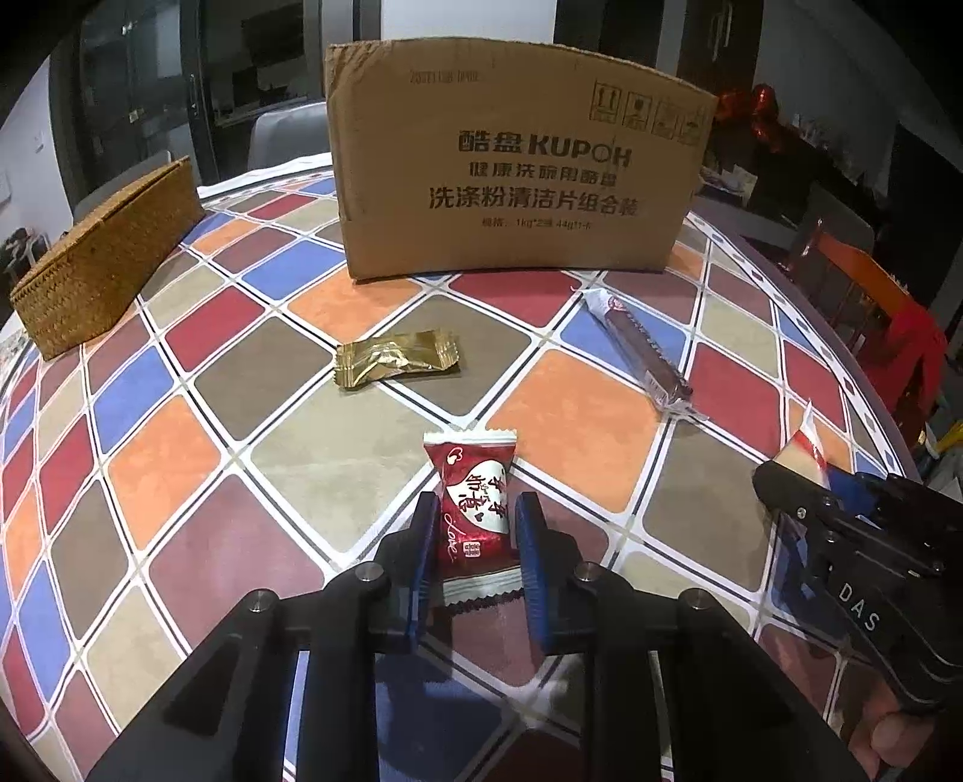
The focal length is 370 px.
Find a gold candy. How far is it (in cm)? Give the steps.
Pixel: (362, 362)
Endpoints: (335, 368), (456, 344)
Apparent span = √((456 − 335)² + (368 − 344)²) = 123 px
Actual span ≈ 5.9 cm
Depth = focal length × actual span ÷ apparent span = 370 × 5.9 ÷ 123 = 17.7 cm
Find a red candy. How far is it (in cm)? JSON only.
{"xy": [473, 462], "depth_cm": 12.0}
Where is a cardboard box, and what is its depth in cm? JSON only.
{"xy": [476, 153], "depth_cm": 16.2}
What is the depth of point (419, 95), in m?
0.130
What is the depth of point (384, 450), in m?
0.148
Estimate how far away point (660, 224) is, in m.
0.211
